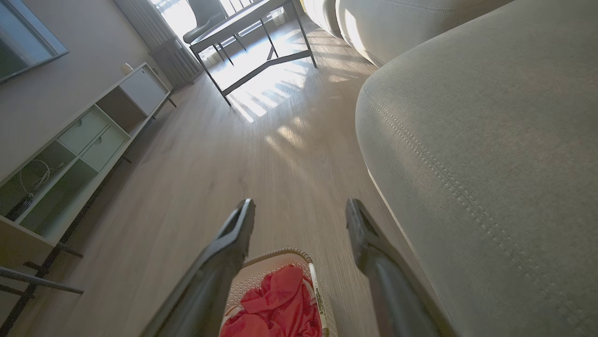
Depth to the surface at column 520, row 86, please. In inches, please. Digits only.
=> 9.2
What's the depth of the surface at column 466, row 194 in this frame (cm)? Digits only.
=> 22.1
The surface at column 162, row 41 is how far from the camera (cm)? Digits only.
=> 295.6
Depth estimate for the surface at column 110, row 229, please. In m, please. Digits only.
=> 1.245
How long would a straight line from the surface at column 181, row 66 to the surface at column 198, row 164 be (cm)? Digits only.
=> 220.6
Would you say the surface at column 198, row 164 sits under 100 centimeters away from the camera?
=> No.
